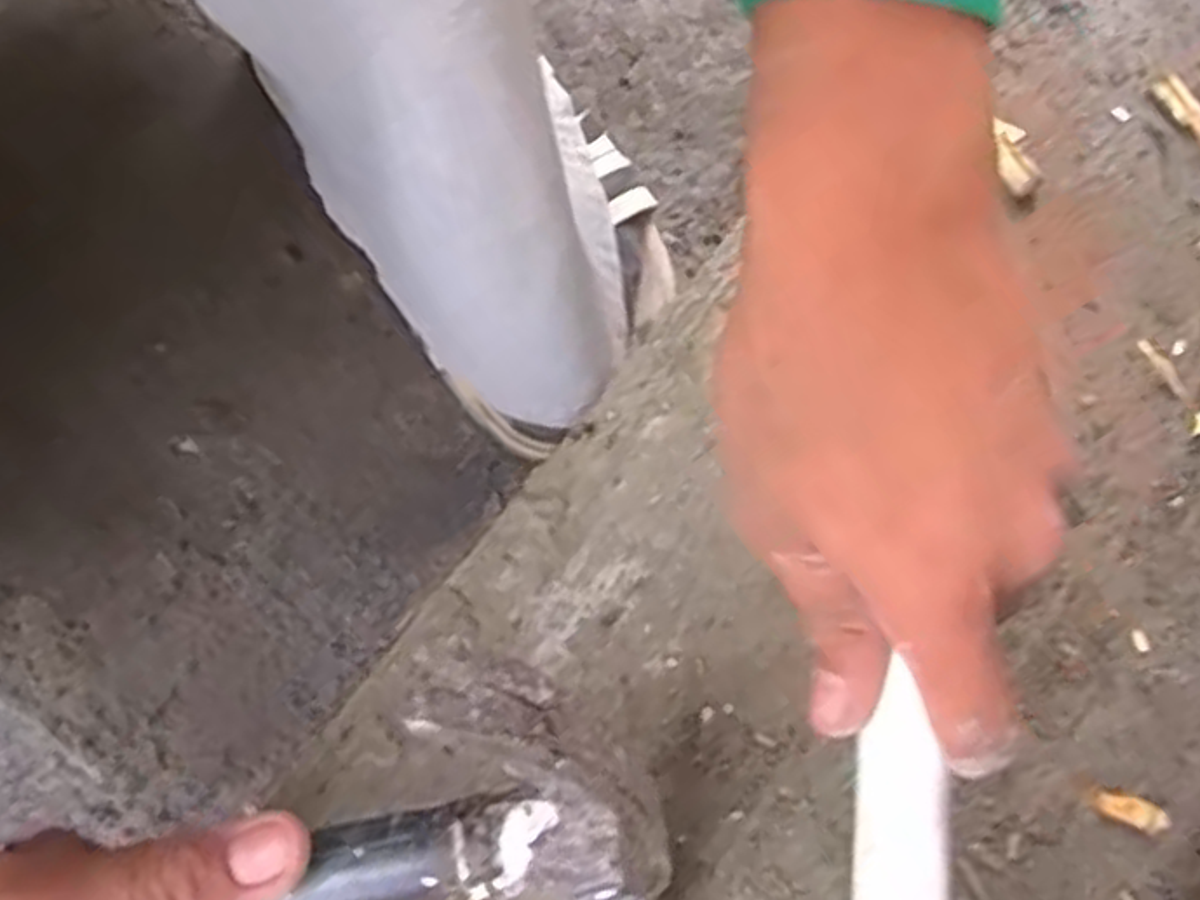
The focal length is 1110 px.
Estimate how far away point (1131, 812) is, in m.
0.354
